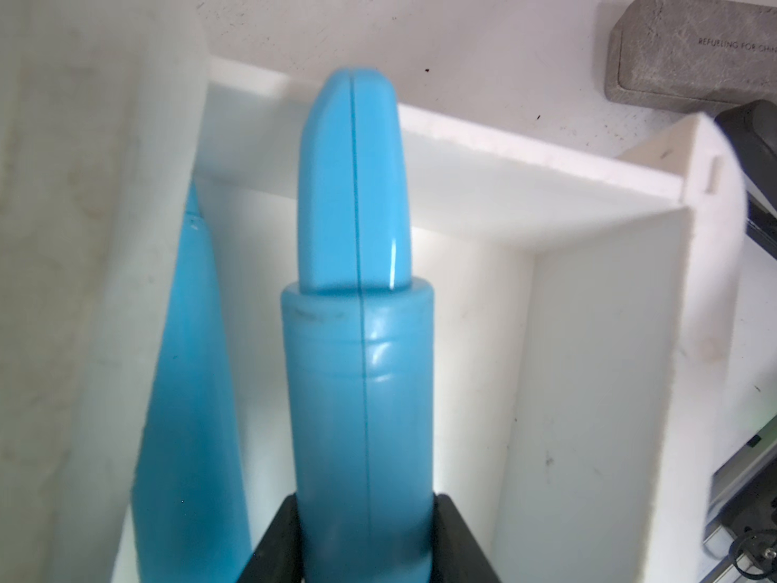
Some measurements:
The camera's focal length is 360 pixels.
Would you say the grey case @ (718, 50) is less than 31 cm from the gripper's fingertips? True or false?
false

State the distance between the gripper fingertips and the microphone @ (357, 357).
52 mm

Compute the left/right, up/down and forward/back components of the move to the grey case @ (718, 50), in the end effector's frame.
276 mm right, 135 mm up and 275 mm forward

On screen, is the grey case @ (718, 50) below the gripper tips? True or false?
false

